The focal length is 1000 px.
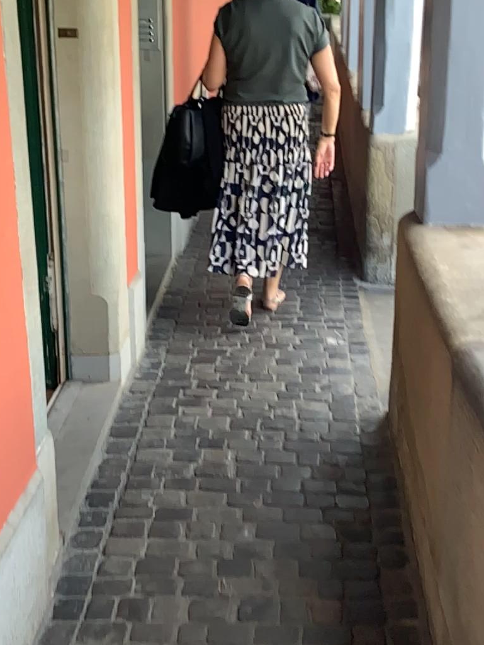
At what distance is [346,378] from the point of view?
3.82 meters

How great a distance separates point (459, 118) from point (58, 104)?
1352 millimetres

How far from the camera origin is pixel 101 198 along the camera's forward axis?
3471 millimetres

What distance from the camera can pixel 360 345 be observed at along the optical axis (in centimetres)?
414

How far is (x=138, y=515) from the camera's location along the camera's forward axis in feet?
9.45

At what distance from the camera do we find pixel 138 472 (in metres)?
3.12

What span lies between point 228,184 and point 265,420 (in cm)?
123

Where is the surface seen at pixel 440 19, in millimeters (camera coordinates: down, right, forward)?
(-914, 598, 2968)

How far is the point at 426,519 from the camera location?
2.37m

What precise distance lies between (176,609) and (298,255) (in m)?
2.18

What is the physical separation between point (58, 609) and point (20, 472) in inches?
16.7

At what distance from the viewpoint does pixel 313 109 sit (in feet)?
13.9

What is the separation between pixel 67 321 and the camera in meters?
3.57

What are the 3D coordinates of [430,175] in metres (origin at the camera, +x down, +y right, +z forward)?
(-0.46, 0.59, 3.11)

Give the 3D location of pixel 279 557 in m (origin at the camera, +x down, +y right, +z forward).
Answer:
(0.62, 0.10, 2.68)

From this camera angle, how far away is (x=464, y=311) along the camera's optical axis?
2.29 meters
